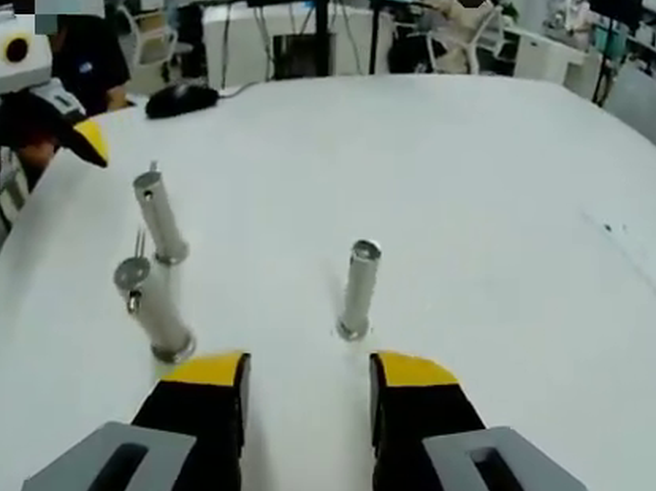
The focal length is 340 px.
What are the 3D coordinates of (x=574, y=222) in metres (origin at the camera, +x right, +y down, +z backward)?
(0.247, -0.015, -0.270)

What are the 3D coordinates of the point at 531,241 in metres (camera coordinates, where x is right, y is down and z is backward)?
(0.174, 0.001, -0.249)

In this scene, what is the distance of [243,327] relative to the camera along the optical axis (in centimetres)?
18.7

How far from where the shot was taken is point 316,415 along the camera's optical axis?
0.498ft

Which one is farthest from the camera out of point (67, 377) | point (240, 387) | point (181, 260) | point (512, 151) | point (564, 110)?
point (564, 110)

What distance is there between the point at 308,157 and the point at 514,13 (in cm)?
422.4

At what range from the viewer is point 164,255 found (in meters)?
0.21

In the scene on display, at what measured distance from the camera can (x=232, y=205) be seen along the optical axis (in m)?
0.27

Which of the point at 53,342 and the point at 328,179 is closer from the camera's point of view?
the point at 53,342

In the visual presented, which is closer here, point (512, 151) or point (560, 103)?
point (512, 151)

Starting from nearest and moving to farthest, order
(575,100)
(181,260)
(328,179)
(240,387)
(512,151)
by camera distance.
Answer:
(240,387) < (181,260) < (328,179) < (512,151) < (575,100)

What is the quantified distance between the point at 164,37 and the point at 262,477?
2974 millimetres

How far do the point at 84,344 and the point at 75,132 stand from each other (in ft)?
0.52

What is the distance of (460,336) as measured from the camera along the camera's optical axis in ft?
0.61

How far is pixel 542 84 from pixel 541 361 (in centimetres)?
85.0

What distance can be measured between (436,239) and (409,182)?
0.255ft

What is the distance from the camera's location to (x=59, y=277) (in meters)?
0.20

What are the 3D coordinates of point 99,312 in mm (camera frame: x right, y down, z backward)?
(-148, 49, -181)

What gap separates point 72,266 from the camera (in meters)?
0.20

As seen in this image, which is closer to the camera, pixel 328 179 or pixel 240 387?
pixel 240 387

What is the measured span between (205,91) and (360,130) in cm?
23.4

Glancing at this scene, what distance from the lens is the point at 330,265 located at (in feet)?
0.74

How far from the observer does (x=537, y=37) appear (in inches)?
93.27
